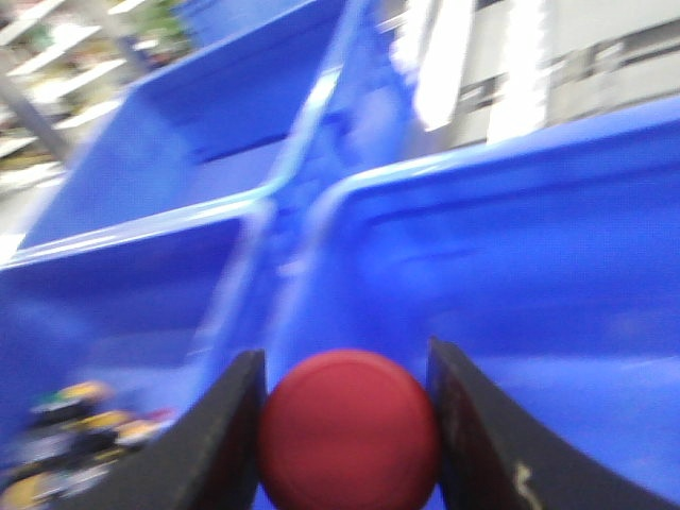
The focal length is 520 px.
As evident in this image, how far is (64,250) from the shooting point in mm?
534

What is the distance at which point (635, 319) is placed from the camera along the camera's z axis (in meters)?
0.359

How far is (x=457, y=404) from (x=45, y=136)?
1374 mm

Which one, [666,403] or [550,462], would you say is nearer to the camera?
[550,462]

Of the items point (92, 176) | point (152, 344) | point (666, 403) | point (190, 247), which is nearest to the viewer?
point (666, 403)

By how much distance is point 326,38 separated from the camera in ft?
2.134

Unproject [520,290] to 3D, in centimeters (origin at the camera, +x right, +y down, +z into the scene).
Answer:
(13.6, 3.5, 39.0)

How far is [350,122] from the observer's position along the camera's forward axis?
19.06 inches

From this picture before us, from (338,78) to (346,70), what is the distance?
2.2 cm

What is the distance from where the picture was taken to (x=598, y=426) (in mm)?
342

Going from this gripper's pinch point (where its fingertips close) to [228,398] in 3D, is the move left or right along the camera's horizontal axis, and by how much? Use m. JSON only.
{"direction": "left", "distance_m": 0.021}

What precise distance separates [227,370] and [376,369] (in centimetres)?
3.0

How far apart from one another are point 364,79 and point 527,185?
274mm

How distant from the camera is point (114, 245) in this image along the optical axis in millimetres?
487

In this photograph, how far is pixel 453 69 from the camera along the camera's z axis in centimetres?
65.8

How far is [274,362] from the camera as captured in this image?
291 mm

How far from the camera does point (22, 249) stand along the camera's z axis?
2.080 feet

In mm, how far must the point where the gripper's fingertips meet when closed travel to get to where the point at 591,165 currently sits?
228

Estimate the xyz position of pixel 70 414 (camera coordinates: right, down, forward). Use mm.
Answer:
(-271, 175, 538)

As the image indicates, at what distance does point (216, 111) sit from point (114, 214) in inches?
8.36

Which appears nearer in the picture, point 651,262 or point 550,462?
point 550,462

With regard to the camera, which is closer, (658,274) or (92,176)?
(658,274)

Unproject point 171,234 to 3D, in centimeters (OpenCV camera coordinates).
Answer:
(-14.1, -0.7, 44.7)

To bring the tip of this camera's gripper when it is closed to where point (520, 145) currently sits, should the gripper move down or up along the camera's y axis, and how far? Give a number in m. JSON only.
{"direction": "up", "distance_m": 0.087}

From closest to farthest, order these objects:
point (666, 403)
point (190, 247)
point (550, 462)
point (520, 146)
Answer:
point (550, 462) < point (520, 146) < point (666, 403) < point (190, 247)

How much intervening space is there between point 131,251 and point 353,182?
0.807 feet

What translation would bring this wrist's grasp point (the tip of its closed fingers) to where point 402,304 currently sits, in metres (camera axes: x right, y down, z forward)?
(0.048, 0.016, 0.293)
